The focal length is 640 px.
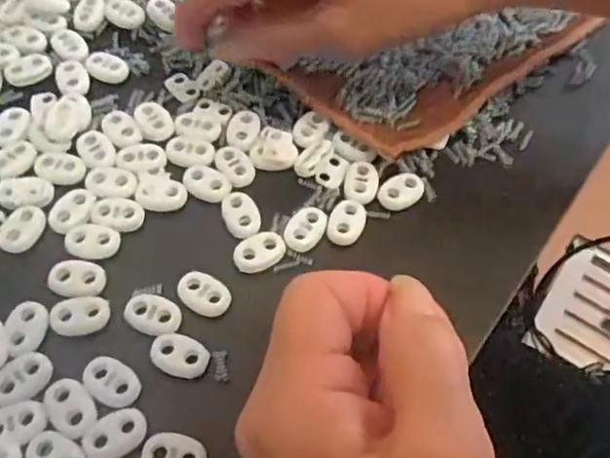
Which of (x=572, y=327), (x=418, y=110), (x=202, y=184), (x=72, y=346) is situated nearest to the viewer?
(x=72, y=346)

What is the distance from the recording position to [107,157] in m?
0.293

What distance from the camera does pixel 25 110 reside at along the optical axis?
0.308m

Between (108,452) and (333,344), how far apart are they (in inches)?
3.95

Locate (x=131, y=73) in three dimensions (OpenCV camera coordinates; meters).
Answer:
(-0.090, -0.080, 0.329)

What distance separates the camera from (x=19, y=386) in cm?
23.4

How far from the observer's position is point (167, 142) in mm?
300

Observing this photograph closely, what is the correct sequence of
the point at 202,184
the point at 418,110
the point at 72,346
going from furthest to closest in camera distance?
the point at 418,110, the point at 202,184, the point at 72,346

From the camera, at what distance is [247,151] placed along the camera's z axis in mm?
302

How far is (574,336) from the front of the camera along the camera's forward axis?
0.748 meters

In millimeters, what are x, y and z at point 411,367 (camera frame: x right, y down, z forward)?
(28, 36, 168)

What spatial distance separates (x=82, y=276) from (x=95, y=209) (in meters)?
0.033

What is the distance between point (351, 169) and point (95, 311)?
0.421ft

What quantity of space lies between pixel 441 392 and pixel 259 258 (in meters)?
0.121

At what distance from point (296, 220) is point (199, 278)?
0.163 ft

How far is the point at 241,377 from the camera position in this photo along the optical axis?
24.3cm

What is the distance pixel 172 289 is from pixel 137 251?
2.5 cm

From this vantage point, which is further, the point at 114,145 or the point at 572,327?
the point at 572,327

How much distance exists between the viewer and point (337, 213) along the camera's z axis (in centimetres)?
28.2

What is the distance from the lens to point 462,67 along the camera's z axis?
330 mm

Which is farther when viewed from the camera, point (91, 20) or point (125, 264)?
point (91, 20)

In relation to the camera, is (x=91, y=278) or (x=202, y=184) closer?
(x=91, y=278)

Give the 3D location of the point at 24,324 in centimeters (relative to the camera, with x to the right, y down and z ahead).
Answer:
(-10.9, 3.7, 24.8)
